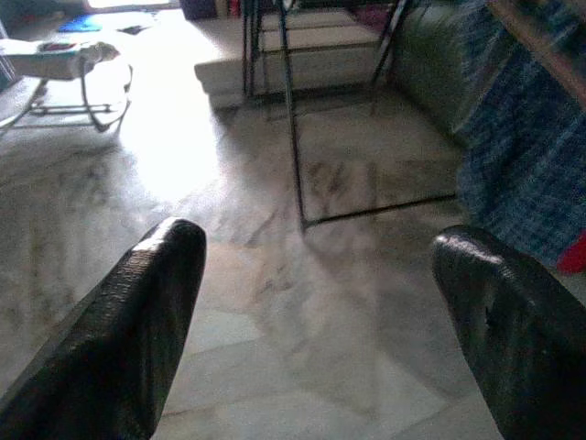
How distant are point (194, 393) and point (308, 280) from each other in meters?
0.343

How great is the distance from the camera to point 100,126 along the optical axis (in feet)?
4.134

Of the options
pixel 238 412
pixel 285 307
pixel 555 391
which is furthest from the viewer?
pixel 285 307

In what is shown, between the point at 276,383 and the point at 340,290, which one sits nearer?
the point at 276,383

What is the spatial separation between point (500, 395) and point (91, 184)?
1264 millimetres

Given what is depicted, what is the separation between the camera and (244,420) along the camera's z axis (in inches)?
26.41

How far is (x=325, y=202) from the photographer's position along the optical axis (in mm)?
1096

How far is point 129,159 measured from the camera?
1.239 meters

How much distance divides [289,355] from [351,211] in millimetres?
459

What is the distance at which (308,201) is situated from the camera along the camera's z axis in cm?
109.8

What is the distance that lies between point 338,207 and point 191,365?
572 mm

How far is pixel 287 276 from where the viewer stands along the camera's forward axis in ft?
2.955

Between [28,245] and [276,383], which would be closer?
[276,383]

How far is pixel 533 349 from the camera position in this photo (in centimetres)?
6.2

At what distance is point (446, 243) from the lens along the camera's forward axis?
96 millimetres

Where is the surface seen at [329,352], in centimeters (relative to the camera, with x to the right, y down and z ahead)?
(6.7, 27.3, 77.4)

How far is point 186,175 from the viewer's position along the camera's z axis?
3.863 feet

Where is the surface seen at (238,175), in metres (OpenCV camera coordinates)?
(-0.184, -0.142, 1.182)

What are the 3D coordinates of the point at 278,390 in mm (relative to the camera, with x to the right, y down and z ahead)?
(-34, 324, 713)

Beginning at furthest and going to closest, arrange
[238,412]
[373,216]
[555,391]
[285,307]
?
1. [373,216]
2. [285,307]
3. [238,412]
4. [555,391]

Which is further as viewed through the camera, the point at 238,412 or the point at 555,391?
the point at 238,412

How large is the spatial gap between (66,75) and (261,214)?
2.604 feet

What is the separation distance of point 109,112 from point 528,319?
1.658m
